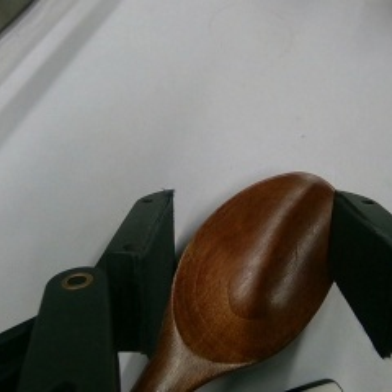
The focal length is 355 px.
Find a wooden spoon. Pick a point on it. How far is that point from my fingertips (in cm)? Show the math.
Where the fingertips would meet: pixel (254, 216), depth ≈ 11.2 cm
Wooden spoon: pixel (255, 270), depth ≈ 8.9 cm
Ahead = object depth - fingertip depth = 8.9 - 11.2 = -2.3 cm
Right of the fingertips ≈ -0.2 cm
Down from the fingertips ≈ 1.2 cm
Straight-line distance = √(ahead² + right² + down²) = √((-2.3)² + (-0.2)² + 1.2²) = 2.6 cm
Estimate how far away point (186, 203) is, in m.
0.123
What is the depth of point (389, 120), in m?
0.150
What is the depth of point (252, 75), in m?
0.153
